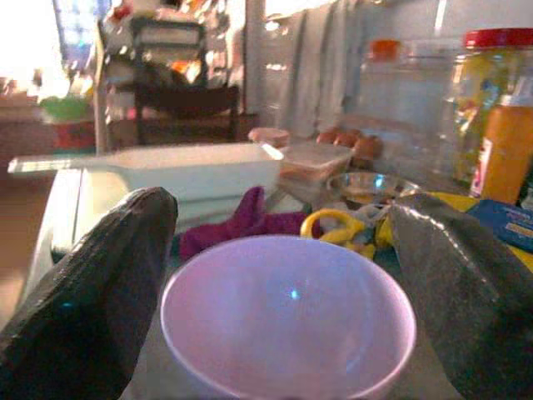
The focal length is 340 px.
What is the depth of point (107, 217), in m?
0.075
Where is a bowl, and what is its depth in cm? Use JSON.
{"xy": [271, 317], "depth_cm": 22.2}
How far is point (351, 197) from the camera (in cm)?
45.0
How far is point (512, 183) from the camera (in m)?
0.391
